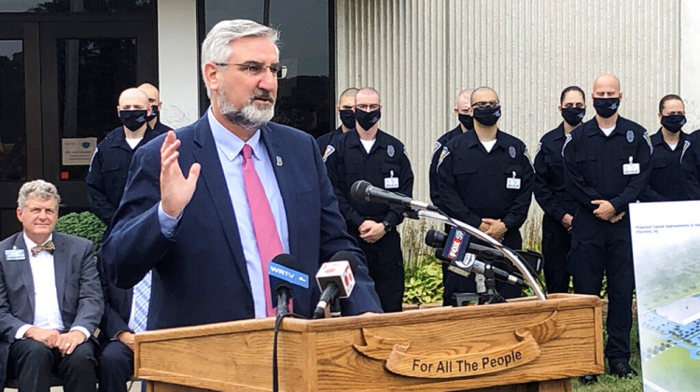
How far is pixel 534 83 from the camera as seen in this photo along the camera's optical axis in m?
11.8

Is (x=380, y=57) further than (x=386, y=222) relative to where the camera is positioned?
Yes

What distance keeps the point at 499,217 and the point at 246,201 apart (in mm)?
5604

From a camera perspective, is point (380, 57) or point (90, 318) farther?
point (380, 57)

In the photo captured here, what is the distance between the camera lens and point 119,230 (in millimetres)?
3344

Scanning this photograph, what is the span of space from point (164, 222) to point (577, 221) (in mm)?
6364

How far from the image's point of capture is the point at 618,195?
8.78m

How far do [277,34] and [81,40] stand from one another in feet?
26.9

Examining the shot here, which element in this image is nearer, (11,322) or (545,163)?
(11,322)

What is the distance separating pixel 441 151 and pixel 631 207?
3.09 meters

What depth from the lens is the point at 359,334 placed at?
8.57 feet

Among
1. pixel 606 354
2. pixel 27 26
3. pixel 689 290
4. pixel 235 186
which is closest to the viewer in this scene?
pixel 235 186

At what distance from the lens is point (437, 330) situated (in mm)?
2734

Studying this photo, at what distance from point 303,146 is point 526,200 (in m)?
5.41

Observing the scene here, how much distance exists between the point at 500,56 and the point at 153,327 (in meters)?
8.82

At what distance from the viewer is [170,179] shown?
3.08 m

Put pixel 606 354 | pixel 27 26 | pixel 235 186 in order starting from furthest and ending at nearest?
pixel 27 26
pixel 606 354
pixel 235 186

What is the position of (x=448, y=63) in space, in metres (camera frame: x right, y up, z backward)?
(1.14, 1.54, -11.62)

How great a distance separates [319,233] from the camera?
3654mm

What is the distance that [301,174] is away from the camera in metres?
3.67

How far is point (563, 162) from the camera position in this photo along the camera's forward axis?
9.43m

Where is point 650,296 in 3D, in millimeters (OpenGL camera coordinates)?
(1904, -637, -6371)

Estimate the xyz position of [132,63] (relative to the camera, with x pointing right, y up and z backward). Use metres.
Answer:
(-2.46, 1.49, -11.34)
